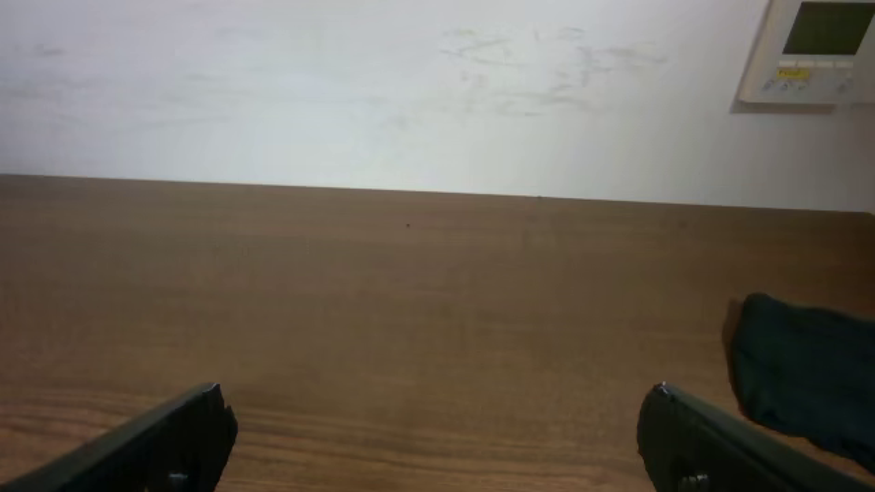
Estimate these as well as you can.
**Question:** From the wrist camera view, how far is the black garment located at [803, 347] from the fingertips?
**Answer:** about 39.0 cm

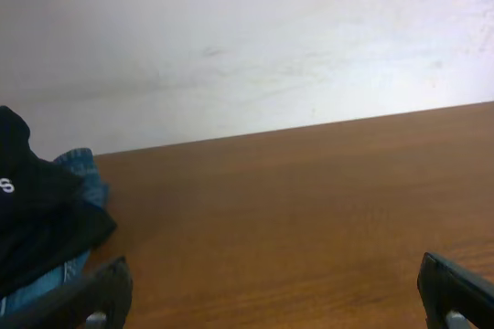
**Question:** From the wrist camera view, how far is the black garment located at [43, 225] from the fingertips?
**Answer:** about 28.1 cm

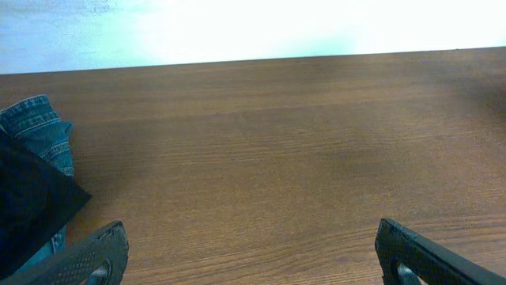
**Question:** From the wrist camera view, how far is the black garment located at [43, 198] from the fingertips?
**Answer:** about 28.3 cm

